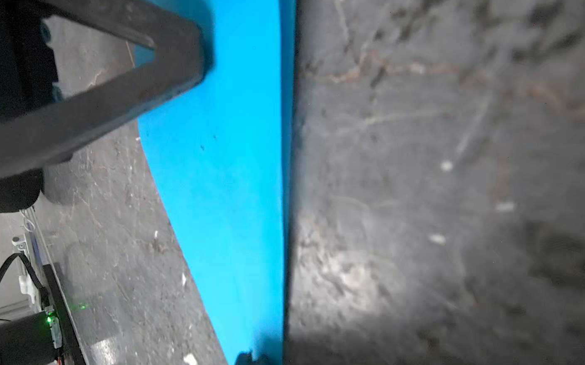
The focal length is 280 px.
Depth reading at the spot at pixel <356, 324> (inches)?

2.8

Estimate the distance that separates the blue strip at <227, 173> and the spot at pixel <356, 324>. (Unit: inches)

2.3

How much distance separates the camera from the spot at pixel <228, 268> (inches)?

3.8

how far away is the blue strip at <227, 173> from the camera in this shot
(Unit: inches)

3.7

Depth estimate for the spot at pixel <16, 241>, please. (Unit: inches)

17.0

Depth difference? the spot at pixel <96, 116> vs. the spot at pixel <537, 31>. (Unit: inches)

1.2

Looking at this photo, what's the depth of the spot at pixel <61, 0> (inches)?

2.9

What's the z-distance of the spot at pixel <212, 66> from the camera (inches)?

3.7

